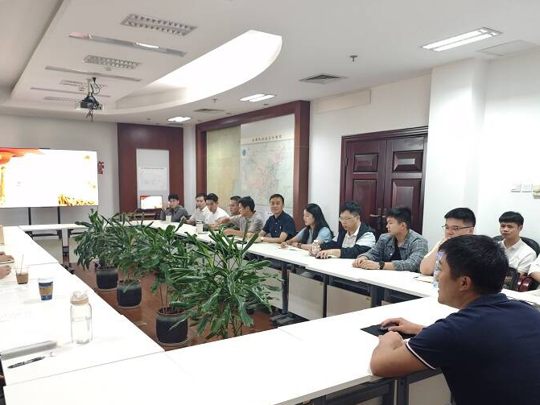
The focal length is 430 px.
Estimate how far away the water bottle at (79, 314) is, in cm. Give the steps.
Edges: (81, 290), (81, 344)
True size ≈ 24.5 cm
Size in the image = 344 − 290 = 54 px
Distance from the camera = focal length × true size ÷ size in the image = 430 × 24.5 ÷ 54 = 195.1 cm
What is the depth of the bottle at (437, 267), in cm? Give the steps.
Edges: (440, 250), (434, 288)
True size ≈ 26.5 cm
Size in the image = √((440 − 434)² + (288 − 250)²) = 38 px
Distance from the camera = focal length × true size ÷ size in the image = 430 × 26.5 ÷ 38 = 299.9 cm
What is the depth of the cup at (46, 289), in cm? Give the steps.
Edges: (45, 277), (45, 300)
True size ≈ 14.2 cm
Size in the image = 300 − 277 = 23 px
Distance from the camera = focal length × true size ÷ size in the image = 430 × 14.2 ÷ 23 = 265.5 cm
